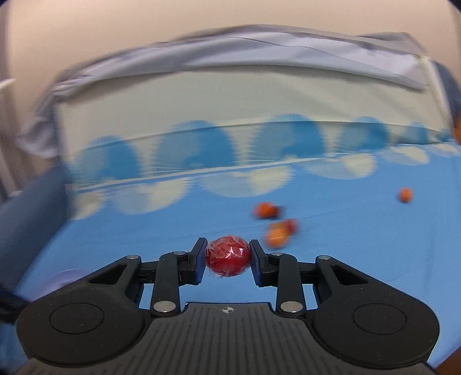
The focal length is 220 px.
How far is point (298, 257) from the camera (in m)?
0.346
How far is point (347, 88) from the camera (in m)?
0.590
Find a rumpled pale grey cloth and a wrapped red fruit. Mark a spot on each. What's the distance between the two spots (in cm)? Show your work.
Rumpled pale grey cloth: pixel (245, 54), depth ≈ 54.7 cm
Wrapped red fruit: pixel (227, 256), depth ≈ 12.3 cm
Offset across the image ≈ 45.2 cm
Depth offset = 54.7 − 12.3 = 42.4 cm
Distance = √(offset across the image² + depth offset²) = √(45.2² + 42.4²) = 62.0 cm
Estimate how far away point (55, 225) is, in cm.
49.4
